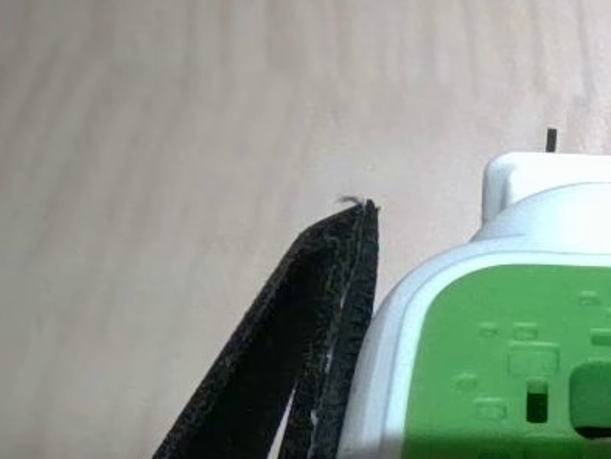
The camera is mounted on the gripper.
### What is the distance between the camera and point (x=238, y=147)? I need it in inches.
~12.0 in.

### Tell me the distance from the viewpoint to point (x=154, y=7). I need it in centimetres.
~32.9 cm.

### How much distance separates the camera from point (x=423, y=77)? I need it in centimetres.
~30.4 cm.

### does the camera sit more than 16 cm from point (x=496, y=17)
Yep.

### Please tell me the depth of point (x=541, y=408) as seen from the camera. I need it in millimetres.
~82 mm.

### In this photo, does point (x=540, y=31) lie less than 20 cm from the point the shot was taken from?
Nope.

